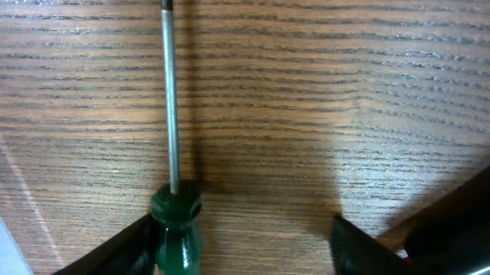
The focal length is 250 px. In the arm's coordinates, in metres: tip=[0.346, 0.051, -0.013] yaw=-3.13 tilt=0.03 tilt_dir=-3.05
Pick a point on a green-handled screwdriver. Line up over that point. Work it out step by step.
Green-handled screwdriver: at (177, 224)
Going straight down, the gripper lands at: (242, 224)
Gap right in the picture ≈ -0.022 m
Gap up in the picture ≈ 0.010 m
Picture right, in the arm's axes = (cos(yaw), sin(yaw)) = (cos(-3.13), sin(-3.13)) = (-1.000, -0.012)
Picture up, in the arm's axes = (-sin(yaw), cos(yaw)) = (0.012, -1.000)
Move = gap right · picture right + gap up · picture up = -0.022 · (-1.000, -0.012) + 0.010 · (0.012, -1.000) = (0.022, -0.010) m
Target = tip + move = (0.346, 0.051) + (0.022, -0.010) = (0.368, 0.041) m
Length of the move = √(0.022² + (-0.010)²) = 0.024 m
Lined up before moving (within 0.02 m)? 0.024 ≥ 0.02, so no
